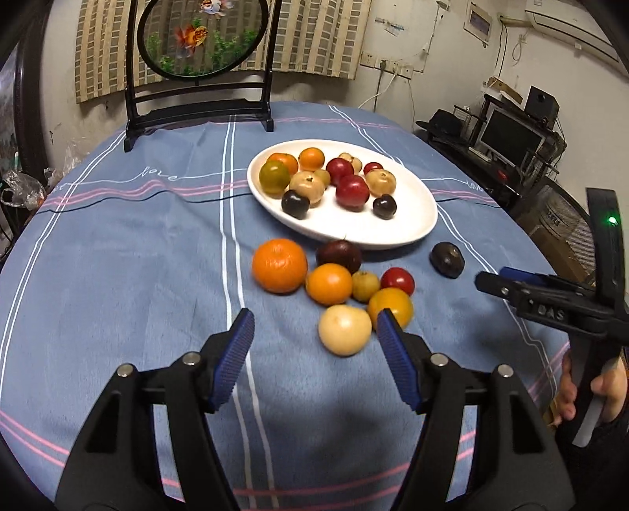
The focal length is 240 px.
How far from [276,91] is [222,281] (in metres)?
1.163

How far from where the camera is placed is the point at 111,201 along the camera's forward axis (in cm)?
24.1

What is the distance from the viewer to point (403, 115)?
122.9 cm

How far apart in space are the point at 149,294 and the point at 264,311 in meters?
0.105

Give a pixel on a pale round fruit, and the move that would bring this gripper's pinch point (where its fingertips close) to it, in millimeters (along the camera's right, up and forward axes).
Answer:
(345, 330), offset (22, -21, 29)

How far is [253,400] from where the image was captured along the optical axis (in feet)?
0.442

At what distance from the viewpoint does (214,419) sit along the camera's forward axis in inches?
4.67

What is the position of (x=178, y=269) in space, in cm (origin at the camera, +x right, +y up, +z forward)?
(-12.7, -1.9, 20.0)

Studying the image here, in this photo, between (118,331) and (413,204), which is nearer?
(118,331)

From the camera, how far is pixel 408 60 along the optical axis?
3.226 feet

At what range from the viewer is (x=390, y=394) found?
0.150m

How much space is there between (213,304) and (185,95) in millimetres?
1184

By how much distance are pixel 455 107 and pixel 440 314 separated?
158.4 centimetres

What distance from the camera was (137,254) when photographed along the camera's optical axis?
0.202m

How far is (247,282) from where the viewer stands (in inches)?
7.99

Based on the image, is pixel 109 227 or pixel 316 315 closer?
pixel 316 315

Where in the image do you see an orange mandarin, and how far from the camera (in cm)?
(279, 266), 18.5 cm

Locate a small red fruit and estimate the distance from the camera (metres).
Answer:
(397, 280), 0.203 metres

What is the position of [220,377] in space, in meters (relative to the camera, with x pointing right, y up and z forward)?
(-0.032, -0.044, 0.070)

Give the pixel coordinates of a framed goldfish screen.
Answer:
[200,35]

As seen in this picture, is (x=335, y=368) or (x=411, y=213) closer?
(x=335, y=368)
